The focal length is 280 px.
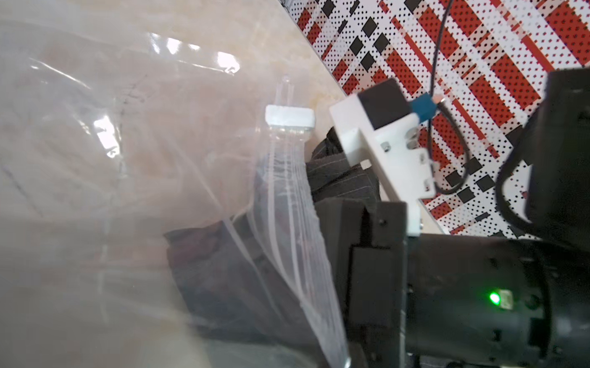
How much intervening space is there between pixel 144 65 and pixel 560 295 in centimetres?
31.2

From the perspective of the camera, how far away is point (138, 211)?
202mm

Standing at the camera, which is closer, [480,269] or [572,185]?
[572,185]

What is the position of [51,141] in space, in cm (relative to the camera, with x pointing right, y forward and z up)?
(-14.7, 20.1, 2.4)

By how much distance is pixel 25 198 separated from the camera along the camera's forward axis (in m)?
0.180

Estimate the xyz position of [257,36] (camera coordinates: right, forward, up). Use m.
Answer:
(-0.042, 0.370, 0.169)

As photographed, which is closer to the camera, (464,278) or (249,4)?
(464,278)

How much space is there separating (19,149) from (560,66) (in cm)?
48.9

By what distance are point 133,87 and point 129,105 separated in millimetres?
18

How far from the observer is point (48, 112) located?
20.9 centimetres

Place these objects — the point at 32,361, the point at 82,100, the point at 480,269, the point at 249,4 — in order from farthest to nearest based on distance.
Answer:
the point at 249,4 → the point at 82,100 → the point at 32,361 → the point at 480,269

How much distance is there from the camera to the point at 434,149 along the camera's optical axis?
0.419 meters

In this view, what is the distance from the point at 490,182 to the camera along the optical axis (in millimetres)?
374

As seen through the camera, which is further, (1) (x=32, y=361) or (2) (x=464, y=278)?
(1) (x=32, y=361)

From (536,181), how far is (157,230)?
20.9 centimetres

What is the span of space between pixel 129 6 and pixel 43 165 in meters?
0.172

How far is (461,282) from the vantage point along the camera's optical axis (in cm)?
10.5

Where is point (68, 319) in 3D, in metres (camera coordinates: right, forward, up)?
(-0.113, 0.160, -0.066)

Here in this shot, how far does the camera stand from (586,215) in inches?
3.10

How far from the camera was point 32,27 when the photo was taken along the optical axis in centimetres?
23.5

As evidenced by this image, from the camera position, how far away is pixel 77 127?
21.3 centimetres

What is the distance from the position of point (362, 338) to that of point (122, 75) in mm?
254

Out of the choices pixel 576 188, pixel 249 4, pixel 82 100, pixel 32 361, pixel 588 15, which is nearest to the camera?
pixel 576 188
